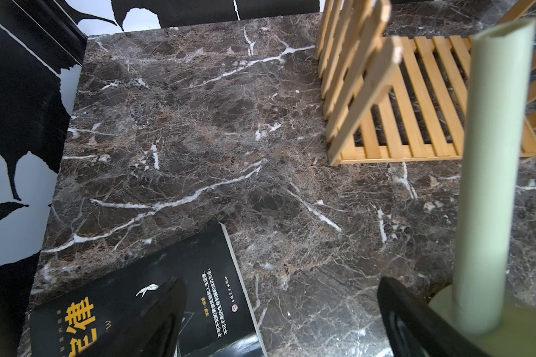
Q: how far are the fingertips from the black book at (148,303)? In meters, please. Around 0.05 meters, I'd say.
